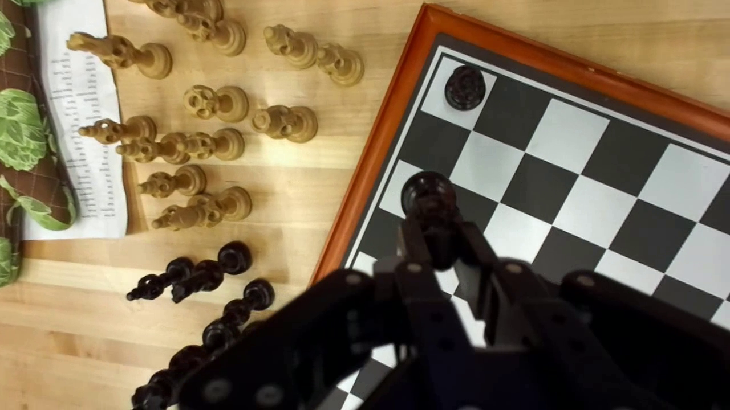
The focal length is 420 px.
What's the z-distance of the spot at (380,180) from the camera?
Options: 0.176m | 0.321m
0.321m
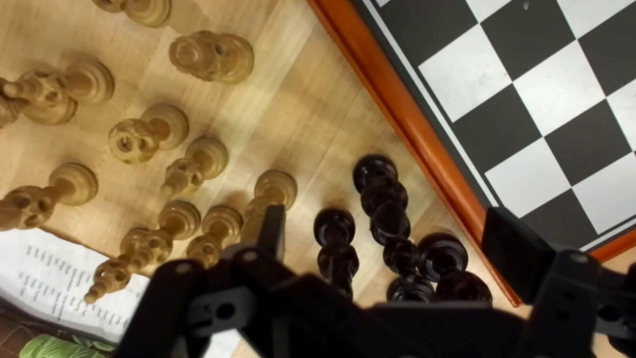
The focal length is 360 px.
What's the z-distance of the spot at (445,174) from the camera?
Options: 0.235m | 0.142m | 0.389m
0.235m
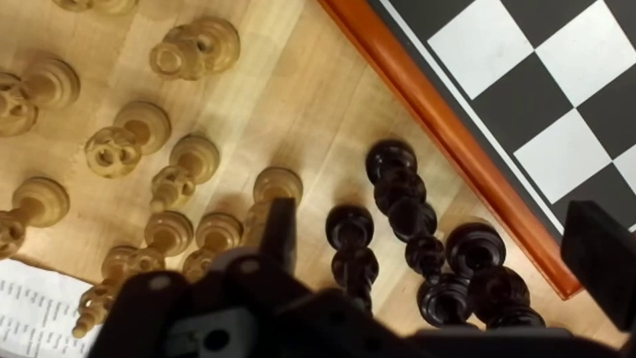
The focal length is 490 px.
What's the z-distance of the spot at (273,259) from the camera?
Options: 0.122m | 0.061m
0.122m
